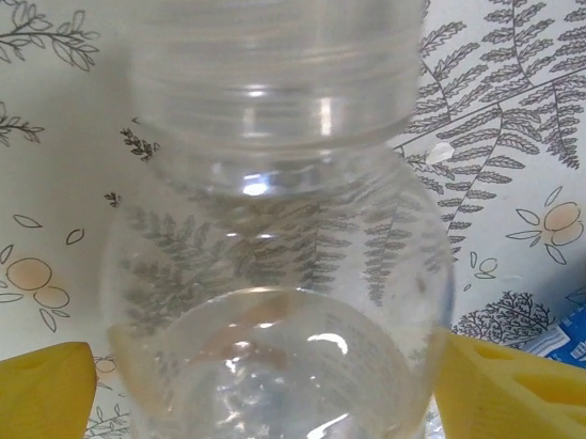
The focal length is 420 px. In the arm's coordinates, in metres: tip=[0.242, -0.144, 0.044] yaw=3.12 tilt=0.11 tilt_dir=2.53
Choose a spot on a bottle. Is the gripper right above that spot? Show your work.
Bottle: pixel (278, 278)
Spot straight below the gripper: (248, 269)
Offset right in the picture ≈ 0.009 m
Offset up in the picture ≈ -0.004 m
Picture right, in the arm's axes = (cos(yaw), sin(yaw)) = (cos(3.12), sin(3.12)) = (-1.000, 0.022)
Picture up, in the arm's axes = (-sin(yaw), cos(yaw)) = (-0.022, -1.000)
Move = offset right × picture right + offset up × picture up = 0.009 × (-1.000, 0.022) + (-0.004) × (-0.022, -1.000) = (-0.009, 0.004) m
New position = tip + move = (0.242, -0.144) + (-0.009, 0.004) = (0.233, -0.140) m
Distance to move = √((-0.009)² + 0.004²) = 0.010 m
Lined up (within 0.02 m)? 0.010 < 0.02, so yes
